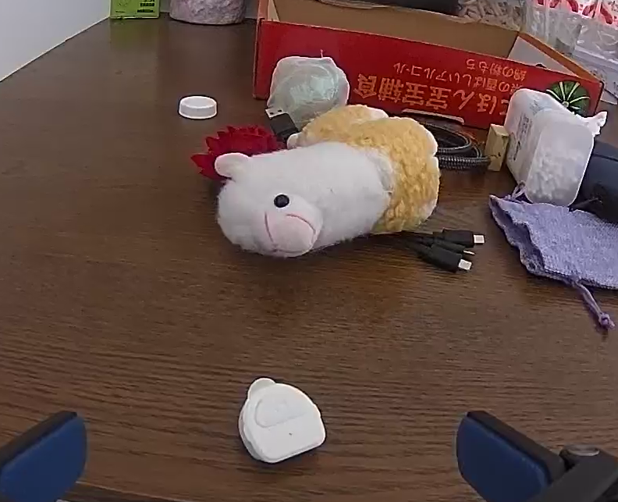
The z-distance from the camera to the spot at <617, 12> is 30.4 inches.
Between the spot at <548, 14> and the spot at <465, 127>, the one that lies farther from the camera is the spot at <548, 14>.
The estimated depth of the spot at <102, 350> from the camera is 8.8 inches.
